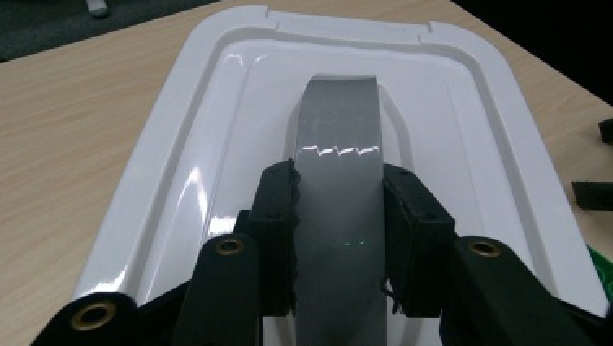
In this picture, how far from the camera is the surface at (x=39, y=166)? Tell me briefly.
The camera is 29.0 centimetres from the surface at (x=39, y=166).
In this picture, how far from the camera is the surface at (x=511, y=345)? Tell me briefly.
The camera is 4.8 centimetres from the surface at (x=511, y=345).
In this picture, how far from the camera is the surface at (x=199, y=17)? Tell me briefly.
The camera is 42.3 centimetres from the surface at (x=199, y=17).
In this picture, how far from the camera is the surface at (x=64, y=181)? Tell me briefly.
The camera is 28.4 centimetres from the surface at (x=64, y=181).
